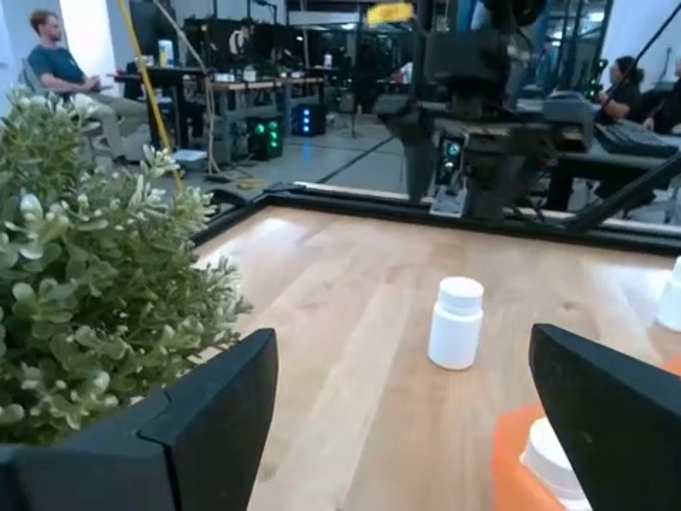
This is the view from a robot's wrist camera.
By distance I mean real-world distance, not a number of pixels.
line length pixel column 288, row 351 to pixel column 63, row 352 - 0.260 metres.
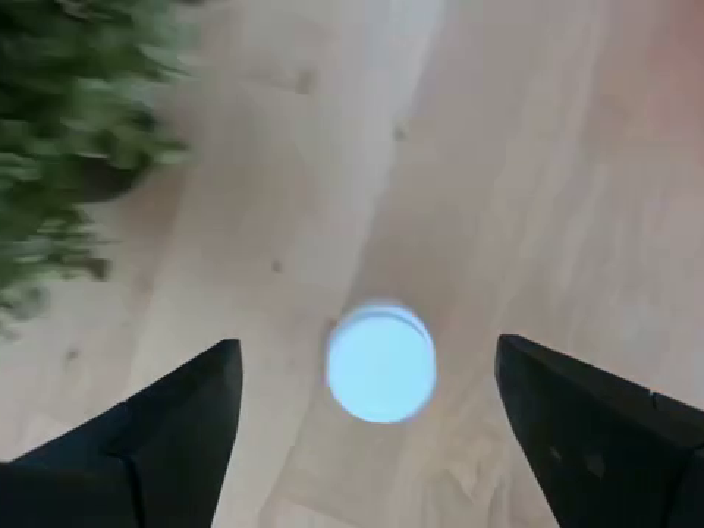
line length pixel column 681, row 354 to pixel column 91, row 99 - 0.247 metres.
